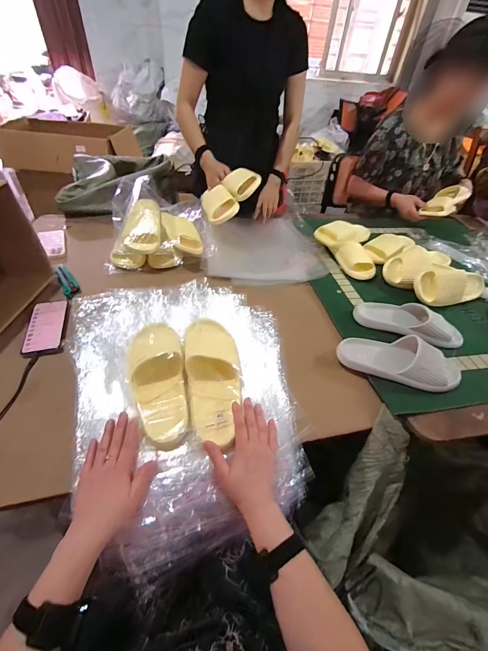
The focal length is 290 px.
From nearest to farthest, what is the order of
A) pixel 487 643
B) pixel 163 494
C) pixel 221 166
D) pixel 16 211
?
pixel 163 494
pixel 487 643
pixel 16 211
pixel 221 166

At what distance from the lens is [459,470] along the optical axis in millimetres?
831

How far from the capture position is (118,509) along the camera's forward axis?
1.355ft

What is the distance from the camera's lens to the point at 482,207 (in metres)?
1.760

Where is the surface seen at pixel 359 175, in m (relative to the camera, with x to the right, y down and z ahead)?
(0.553, -0.717, 1.393)

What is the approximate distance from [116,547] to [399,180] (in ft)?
5.456

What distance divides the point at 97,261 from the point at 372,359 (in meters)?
1.028

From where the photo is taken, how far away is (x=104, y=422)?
1.637ft

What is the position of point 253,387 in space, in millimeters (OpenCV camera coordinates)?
(19, 124, 582)

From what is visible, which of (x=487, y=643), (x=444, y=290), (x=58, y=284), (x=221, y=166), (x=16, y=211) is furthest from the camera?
(x=221, y=166)

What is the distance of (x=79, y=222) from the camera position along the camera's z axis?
3.541ft

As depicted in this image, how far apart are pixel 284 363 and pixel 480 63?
54.87 inches

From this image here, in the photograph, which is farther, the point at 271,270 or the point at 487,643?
the point at 271,270

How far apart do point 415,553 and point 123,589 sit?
2.903 feet

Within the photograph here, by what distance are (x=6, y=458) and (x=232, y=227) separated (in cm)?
94.0

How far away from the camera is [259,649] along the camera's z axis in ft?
1.231

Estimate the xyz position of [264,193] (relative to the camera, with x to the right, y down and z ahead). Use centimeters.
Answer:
(8.3, -52.6, 115.9)

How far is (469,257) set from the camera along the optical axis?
1.073 metres

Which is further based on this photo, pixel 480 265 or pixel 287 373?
pixel 480 265

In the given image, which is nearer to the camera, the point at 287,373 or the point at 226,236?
the point at 287,373

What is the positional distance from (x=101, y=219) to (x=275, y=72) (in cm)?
81.3

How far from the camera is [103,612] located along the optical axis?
39.7 centimetres

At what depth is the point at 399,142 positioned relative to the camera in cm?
127.9
